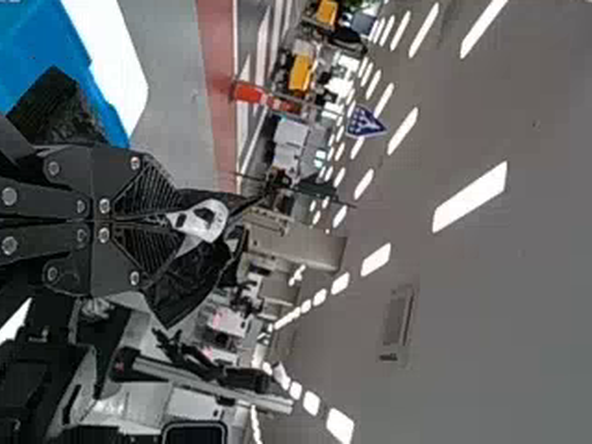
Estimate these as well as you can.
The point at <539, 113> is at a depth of 3.0 m.
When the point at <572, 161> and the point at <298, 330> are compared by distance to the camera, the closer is the point at <572, 161>.
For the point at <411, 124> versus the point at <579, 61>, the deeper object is the point at <411, 124>.
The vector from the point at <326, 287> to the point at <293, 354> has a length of 2.3 m.
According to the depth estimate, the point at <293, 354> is 9.0 m from the camera.
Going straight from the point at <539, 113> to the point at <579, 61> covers 0.4 m.
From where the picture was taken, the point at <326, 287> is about 7.7 m away.
